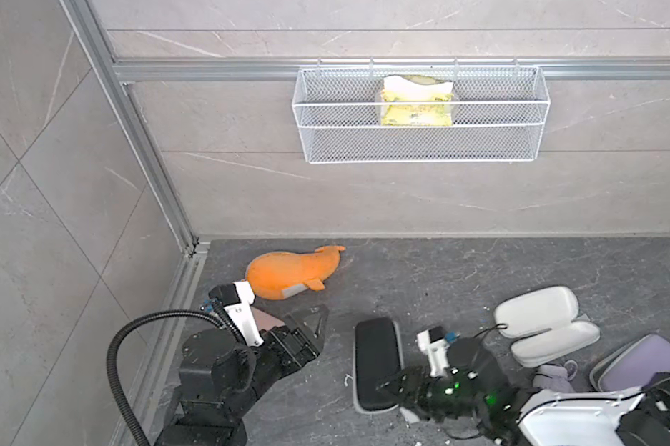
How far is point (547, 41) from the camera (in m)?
0.914
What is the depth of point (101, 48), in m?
0.891
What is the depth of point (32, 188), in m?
0.770
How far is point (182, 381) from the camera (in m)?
0.554
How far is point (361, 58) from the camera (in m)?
0.928
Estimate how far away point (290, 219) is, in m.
1.224
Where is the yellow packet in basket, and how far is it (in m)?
(407, 99), 0.888 m
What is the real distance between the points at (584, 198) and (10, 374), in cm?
110.7
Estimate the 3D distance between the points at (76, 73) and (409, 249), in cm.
71.0
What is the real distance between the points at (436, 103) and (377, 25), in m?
0.166
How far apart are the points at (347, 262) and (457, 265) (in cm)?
24.9
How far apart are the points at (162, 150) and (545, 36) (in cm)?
79.0
